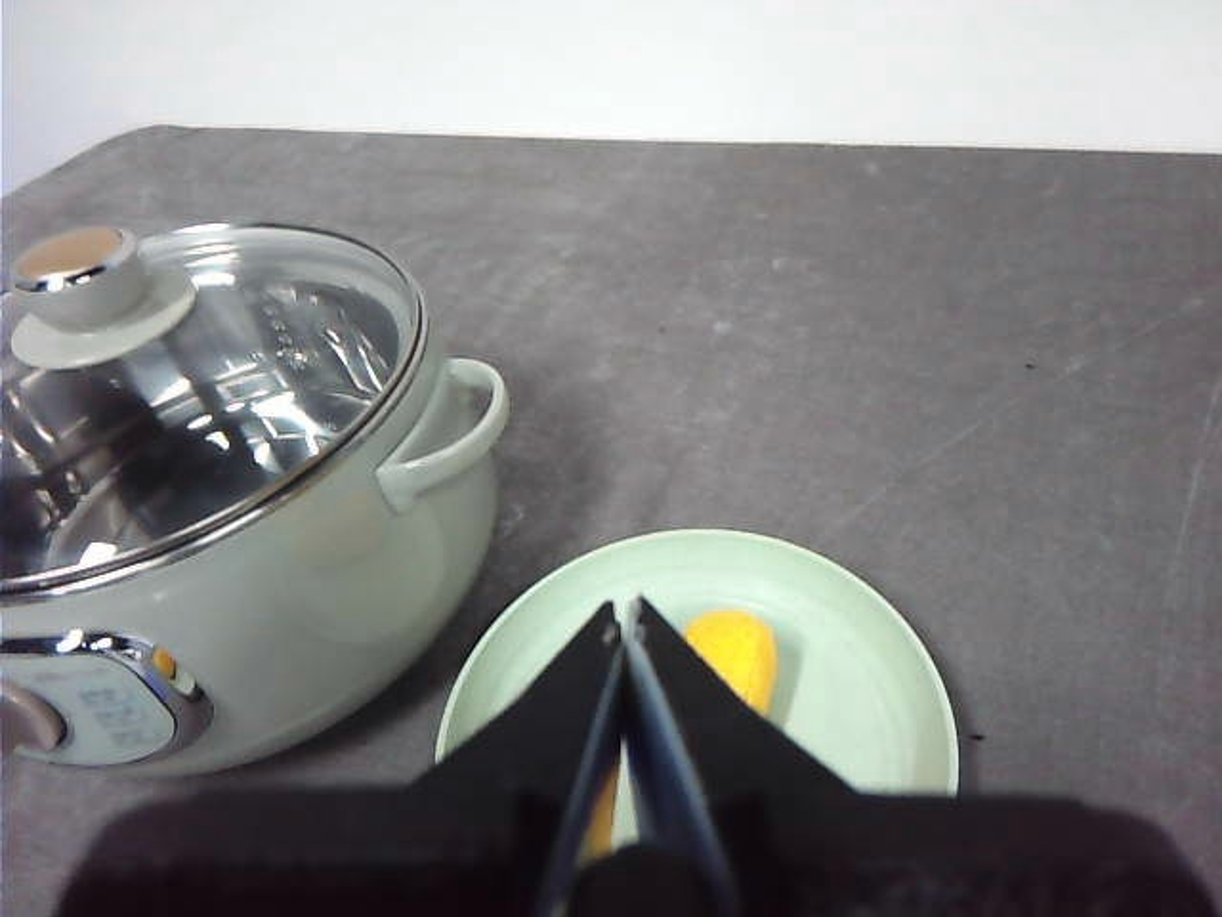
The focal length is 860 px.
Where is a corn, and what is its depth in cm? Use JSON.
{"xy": [732, 639], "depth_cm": 34.5}
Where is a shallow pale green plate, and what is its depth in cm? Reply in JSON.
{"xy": [860, 698], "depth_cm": 35.6}
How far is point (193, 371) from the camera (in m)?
0.448
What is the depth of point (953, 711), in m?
0.353
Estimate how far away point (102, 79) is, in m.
1.024
